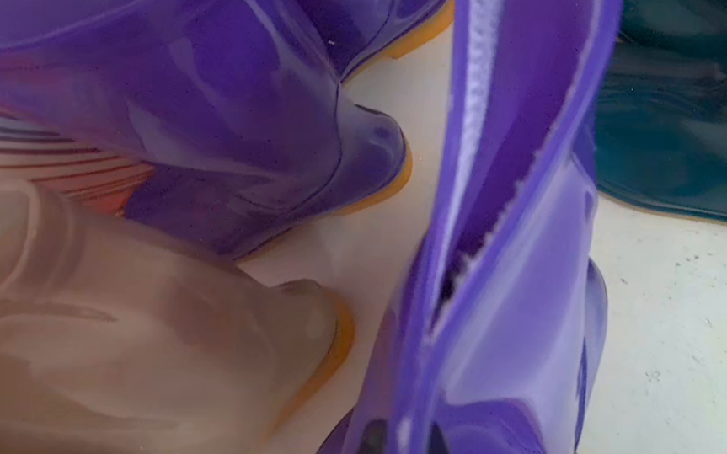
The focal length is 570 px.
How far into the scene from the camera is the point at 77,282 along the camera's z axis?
19.5 centimetres

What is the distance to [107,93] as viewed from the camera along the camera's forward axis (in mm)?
224

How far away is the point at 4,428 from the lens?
25.7 cm

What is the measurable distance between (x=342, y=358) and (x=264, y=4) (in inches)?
10.51

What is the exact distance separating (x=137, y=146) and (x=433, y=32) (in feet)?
0.793

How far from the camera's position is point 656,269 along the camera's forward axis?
1.140 ft

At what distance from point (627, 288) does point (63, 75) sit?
0.323 metres

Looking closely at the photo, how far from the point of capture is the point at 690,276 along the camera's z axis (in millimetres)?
340

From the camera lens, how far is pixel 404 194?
0.420 m

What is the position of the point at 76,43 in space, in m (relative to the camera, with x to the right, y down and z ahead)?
(-0.096, -0.058, 0.189)

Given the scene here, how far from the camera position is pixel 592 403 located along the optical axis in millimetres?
353

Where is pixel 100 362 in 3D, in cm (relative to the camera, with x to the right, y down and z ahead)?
(-10.6, 4.9, 24.9)

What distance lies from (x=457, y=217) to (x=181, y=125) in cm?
19.8

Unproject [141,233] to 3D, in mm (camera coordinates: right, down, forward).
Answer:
(-81, 1, 218)

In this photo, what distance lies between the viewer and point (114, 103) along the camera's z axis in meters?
0.230

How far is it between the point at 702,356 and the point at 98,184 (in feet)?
1.501

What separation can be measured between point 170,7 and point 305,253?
0.283 m

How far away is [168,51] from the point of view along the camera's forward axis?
0.198 metres
